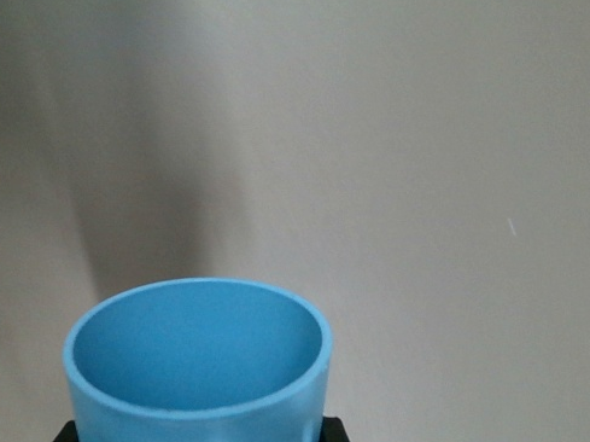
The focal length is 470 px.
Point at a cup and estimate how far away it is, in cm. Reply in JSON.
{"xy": [197, 376], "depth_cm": 18.6}
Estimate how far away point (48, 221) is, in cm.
27.0
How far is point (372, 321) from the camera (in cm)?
29.1
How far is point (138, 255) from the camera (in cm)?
27.5
